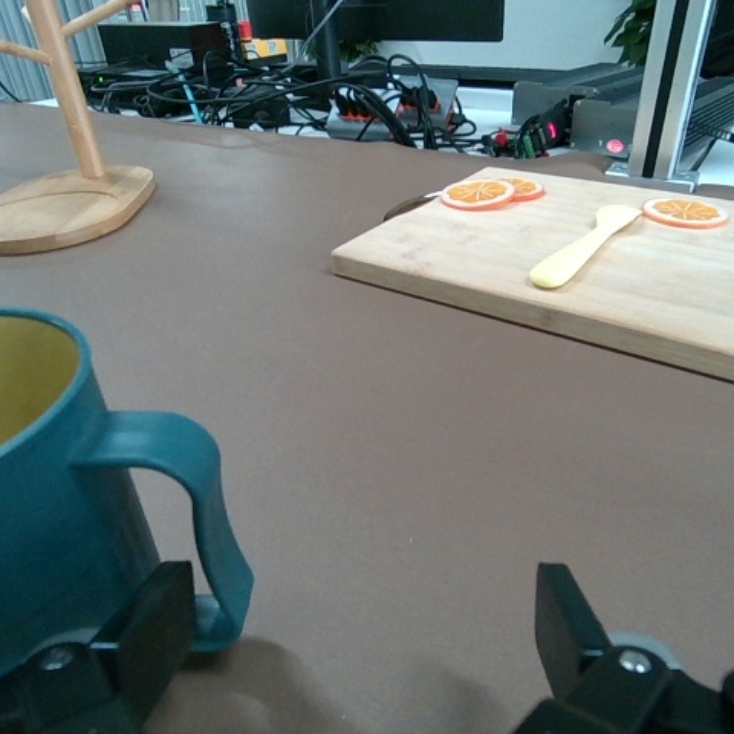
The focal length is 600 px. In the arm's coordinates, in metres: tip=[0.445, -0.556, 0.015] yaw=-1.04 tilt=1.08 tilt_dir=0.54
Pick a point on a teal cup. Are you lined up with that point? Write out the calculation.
Teal cup: at (32, 543)
Where the gripper would land if it went straight down: (370, 651)
Error right in the picture ~ -0.067 m
Error up in the picture ~ -0.019 m (measured in the arm's xy plane; from this camera angle, the point appears above the landing spot)
Picture right, in the arm's axes = (cos(yaw), sin(yaw)) = (cos(-1.04), sin(-1.04)) = (0.506, -0.862)
Picture up, in the arm's axes = (-sin(yaw), cos(yaw)) = (0.862, 0.506)
Move = error right * picture right + error up * picture up = -0.067 * (0.506, -0.862) + (-0.019) * (0.862, 0.506) = (-0.050, 0.048) m
Target = tip + move = (0.445, -0.556) + (-0.050, 0.048) = (0.395, -0.508) m
Length of the move = sqrt((-0.050)**2 + 0.048**2) = 0.069 m
Lined up (within 0.02 m)? 0.069 >= 0.02, so no
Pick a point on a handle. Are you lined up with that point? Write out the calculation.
Handle: at (172, 444)
Where the gripper would land if it went straight down: (370, 651)
Error right in the picture ~ -0.041 m
Error up in the picture ~ 0.001 m
Picture right, in the arm's axes = (cos(yaw), sin(yaw)) = (cos(-1.04), sin(-1.04)) = (0.506, -0.862)
Picture up, in the arm's axes = (-sin(yaw), cos(yaw)) = (0.862, 0.506)
Move = error right * picture right + error up * picture up = -0.041 * (0.506, -0.862) + 0.001 * (0.862, 0.506) = (-0.020, 0.036) m
Target = tip + move = (0.445, -0.556) + (-0.020, 0.036) = (0.425, -0.520) m
Length of the move = sqrt((-0.020)**2 + 0.036**2) = 0.041 m
Lined up (within 0.02 m)? 0.041 >= 0.02, so no
